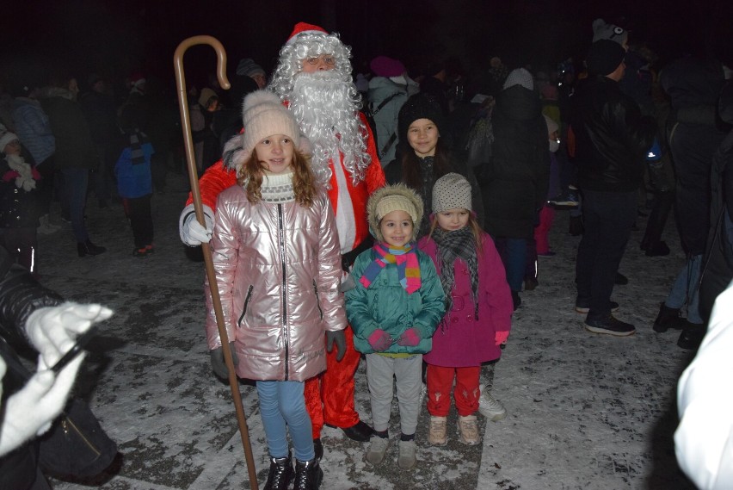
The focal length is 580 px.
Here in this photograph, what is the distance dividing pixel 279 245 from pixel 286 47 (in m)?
1.32

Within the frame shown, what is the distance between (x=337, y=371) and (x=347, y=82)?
1689 millimetres

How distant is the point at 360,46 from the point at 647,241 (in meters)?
16.9

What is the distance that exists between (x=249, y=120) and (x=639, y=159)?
2.97 m

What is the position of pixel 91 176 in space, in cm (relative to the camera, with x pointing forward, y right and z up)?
(966, -455, 112)

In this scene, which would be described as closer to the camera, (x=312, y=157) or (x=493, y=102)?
(x=312, y=157)

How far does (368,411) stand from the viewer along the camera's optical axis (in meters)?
3.75

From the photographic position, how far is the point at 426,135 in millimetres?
3586

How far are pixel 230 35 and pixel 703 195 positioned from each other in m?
17.7

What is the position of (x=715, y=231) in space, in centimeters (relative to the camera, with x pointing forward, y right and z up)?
(310, 185, 7)

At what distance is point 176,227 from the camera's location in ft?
26.8

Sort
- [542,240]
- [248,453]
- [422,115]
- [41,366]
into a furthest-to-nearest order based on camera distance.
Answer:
[542,240], [422,115], [248,453], [41,366]

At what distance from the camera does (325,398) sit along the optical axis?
3.46 metres

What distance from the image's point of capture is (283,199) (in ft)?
9.03

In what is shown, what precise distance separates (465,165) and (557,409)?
165 centimetres

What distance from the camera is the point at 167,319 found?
204 inches

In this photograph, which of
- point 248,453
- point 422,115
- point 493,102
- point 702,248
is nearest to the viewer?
point 248,453

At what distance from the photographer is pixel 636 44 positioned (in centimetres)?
772

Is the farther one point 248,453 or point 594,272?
point 594,272

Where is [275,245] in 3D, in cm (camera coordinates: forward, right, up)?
(275, -43, 0)

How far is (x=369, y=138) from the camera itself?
3.52m

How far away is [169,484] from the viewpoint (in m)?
3.11

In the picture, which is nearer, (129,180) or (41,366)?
(41,366)
